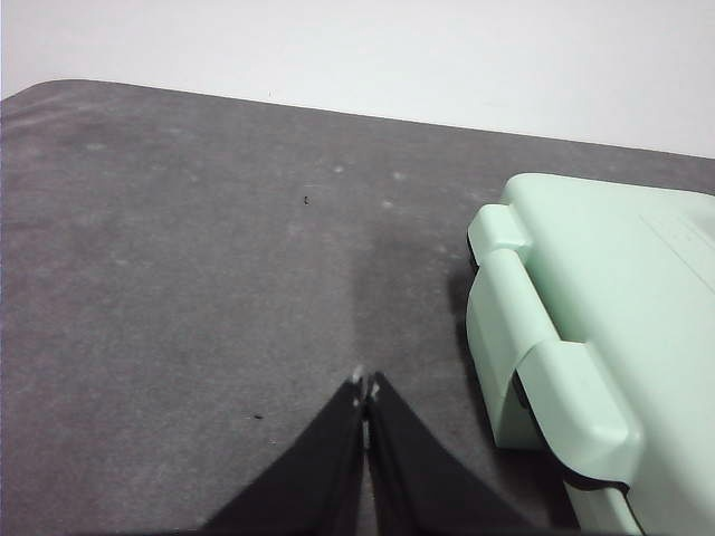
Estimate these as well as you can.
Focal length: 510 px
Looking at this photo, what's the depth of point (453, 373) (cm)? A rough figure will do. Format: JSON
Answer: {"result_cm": 29}
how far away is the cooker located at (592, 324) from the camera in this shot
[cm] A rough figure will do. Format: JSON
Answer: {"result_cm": 22}
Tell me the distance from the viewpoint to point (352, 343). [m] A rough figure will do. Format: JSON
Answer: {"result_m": 0.30}
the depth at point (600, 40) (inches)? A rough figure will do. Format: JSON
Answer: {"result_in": 25}
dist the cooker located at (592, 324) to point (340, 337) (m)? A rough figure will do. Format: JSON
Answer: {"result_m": 0.15}
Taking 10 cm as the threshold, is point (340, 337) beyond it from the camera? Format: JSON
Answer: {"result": true}
